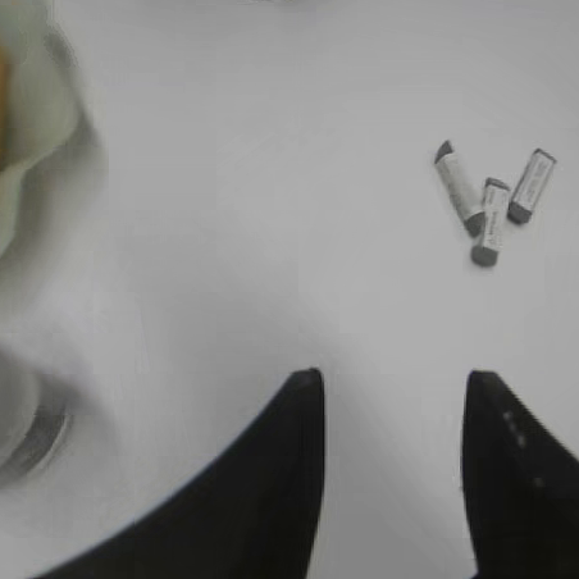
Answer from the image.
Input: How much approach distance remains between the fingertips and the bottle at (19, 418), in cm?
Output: The bottle at (19, 418) is 8.5 cm ahead.
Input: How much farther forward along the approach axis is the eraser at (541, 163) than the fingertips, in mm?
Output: Something like 331 mm.
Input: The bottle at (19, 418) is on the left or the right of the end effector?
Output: Left for the bottle at (19, 418).
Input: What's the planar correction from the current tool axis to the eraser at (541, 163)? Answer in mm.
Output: In the end effector's frame, pointing the fingers straight at the eraser at (541, 163) calls for a shift of 107 mm to the right and 29 mm down.
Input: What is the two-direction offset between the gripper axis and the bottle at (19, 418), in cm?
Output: It's 13.0 cm to the left and 6.3 cm down.
